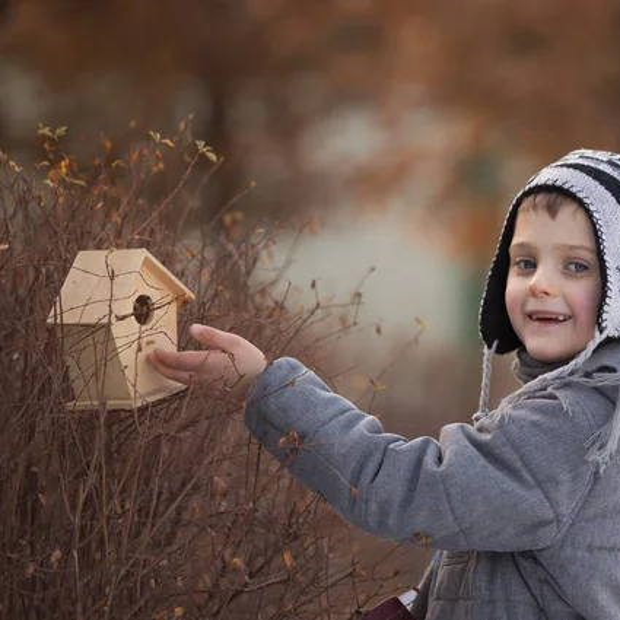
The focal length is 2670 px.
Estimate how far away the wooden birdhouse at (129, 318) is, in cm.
461.3
